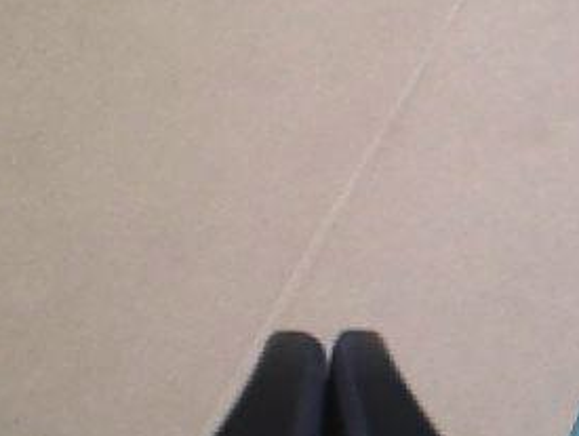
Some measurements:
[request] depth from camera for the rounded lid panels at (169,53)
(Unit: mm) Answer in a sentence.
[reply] The camera sees the rounded lid panels at (169,53) at a depth of 379 millimetres.
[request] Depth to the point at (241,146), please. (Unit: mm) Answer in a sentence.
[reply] Measured from the camera, the point at (241,146) is 367 millimetres away.
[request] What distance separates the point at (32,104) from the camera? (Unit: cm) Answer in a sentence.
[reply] Measured from the camera, the point at (32,104) is 37 centimetres away.
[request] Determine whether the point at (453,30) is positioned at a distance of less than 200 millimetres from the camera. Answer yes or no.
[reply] No.
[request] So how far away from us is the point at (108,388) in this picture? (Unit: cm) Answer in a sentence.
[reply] The range from the camera to the point at (108,388) is 33 centimetres.
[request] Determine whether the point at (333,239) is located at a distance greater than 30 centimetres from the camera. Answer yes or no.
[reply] Yes.
